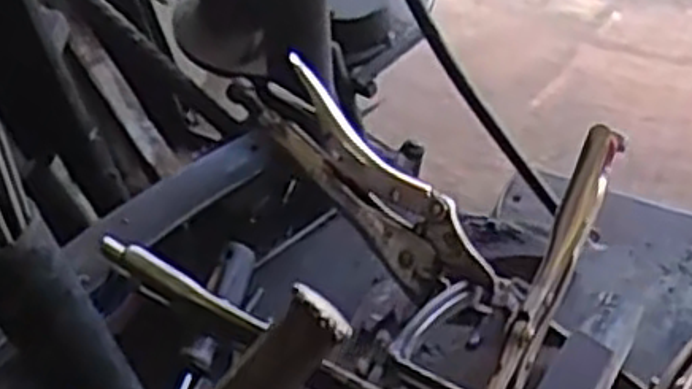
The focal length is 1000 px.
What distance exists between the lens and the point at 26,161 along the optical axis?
813 mm

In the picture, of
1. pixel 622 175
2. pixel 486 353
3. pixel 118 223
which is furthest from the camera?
pixel 622 175

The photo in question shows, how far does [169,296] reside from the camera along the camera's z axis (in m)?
0.56

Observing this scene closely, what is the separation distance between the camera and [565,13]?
98.85 inches

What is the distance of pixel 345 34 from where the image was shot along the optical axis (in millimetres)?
848

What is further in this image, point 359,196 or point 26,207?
point 359,196

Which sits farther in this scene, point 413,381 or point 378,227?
point 378,227

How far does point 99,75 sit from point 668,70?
1.25 m

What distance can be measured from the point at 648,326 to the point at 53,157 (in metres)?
0.47

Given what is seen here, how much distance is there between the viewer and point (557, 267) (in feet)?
1.66

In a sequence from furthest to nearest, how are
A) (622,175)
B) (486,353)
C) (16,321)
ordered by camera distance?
1. (622,175)
2. (486,353)
3. (16,321)

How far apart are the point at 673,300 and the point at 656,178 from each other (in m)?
1.28

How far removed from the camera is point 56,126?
803mm

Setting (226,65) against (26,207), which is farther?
(226,65)

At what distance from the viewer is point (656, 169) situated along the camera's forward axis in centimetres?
189.9

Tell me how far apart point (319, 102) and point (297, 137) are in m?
0.03

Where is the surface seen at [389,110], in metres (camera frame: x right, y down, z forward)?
(0.084, -0.159, 1.895)

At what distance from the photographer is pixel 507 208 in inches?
47.21

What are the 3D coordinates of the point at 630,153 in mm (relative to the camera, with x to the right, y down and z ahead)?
(564, -82, 1940)

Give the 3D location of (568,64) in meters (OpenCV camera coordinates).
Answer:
(0.534, -0.312, 2.361)

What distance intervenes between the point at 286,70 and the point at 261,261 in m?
0.20

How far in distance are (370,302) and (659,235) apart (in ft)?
1.61

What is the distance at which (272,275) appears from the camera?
811mm
